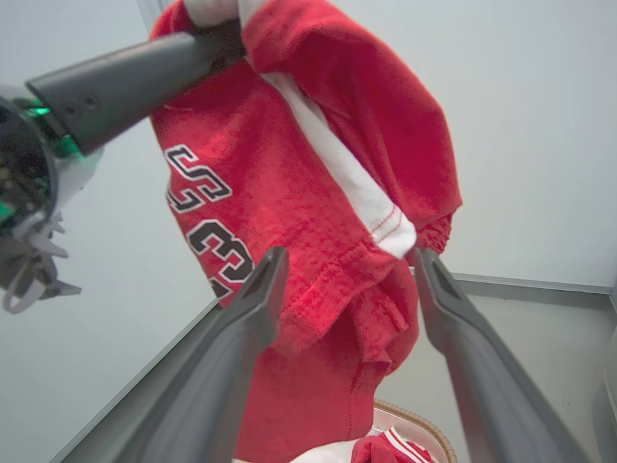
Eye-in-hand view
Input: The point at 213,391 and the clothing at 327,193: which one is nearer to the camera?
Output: The point at 213,391.
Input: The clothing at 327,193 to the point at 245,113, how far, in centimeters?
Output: roughly 4.6 cm
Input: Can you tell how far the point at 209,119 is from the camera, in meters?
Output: Roughly 0.131 m from the viewpoint.
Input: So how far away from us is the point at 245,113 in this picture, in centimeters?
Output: 12.9 cm from the camera.
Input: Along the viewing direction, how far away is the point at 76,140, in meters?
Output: The depth is 0.103 m.
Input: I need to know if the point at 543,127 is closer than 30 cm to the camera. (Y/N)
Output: N
